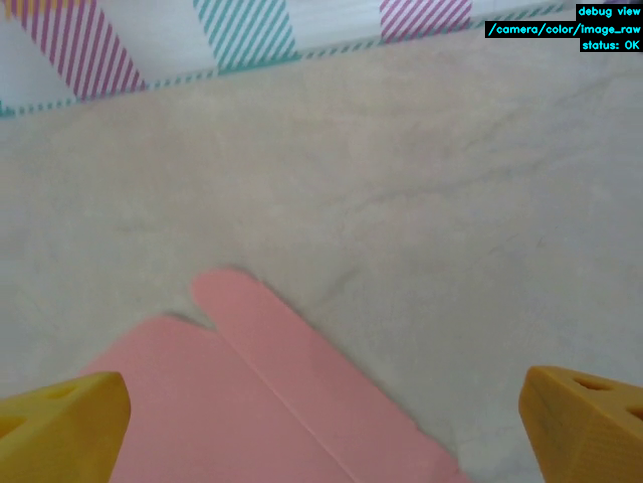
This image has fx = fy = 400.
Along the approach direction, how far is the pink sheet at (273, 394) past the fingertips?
~3.5 inches
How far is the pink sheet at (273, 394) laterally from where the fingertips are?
left: 1.0 inches
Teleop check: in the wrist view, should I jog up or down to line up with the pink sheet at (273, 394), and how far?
down: 3.9 inches
